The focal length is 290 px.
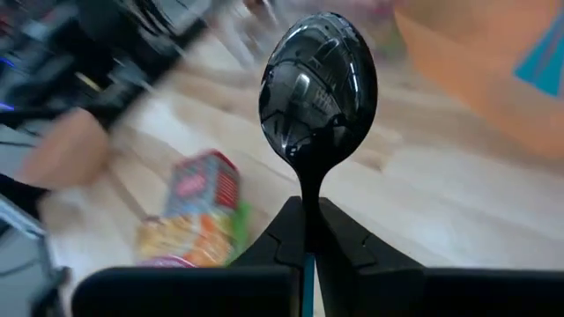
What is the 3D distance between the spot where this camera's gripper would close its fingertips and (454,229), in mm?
153

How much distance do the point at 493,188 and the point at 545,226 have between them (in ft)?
0.12

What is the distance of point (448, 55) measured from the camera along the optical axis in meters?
0.25

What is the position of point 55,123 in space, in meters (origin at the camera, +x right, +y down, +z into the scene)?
(-0.437, -0.072, 0.545)

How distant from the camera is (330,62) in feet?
0.31

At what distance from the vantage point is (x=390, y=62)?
0.33 meters

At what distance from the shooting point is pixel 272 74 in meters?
0.10

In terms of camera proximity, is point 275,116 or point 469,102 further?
point 469,102

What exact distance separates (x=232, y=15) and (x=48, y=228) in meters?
0.47

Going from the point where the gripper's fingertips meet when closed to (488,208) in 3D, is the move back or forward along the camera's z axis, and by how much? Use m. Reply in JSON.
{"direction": "forward", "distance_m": 0.094}

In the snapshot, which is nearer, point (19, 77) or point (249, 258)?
point (249, 258)

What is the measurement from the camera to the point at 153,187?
1.334 ft

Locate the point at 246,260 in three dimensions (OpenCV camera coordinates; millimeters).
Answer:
(-8, 21, 61)

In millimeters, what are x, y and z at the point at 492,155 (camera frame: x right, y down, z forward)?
(164, -5, 222)

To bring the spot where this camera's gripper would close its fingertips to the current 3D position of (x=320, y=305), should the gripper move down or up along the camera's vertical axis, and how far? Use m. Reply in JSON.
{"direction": "down", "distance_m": 0.092}

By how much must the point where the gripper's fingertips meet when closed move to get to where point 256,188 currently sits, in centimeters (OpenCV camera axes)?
(-4.0, 1.2, 20.7)

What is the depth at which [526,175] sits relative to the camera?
0.669 feet

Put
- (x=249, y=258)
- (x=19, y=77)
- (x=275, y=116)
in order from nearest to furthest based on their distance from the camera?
(x=249, y=258) < (x=275, y=116) < (x=19, y=77)

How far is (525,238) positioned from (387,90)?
0.602 feet

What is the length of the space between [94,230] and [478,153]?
1.587ft

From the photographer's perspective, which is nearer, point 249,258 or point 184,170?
point 249,258

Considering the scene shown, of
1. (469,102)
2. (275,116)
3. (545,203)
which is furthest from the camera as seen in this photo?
(469,102)

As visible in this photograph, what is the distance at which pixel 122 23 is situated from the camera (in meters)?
0.54

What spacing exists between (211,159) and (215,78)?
249 millimetres

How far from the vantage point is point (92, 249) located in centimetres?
39.2

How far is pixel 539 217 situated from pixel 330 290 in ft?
0.63

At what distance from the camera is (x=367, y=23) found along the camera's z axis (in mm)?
290
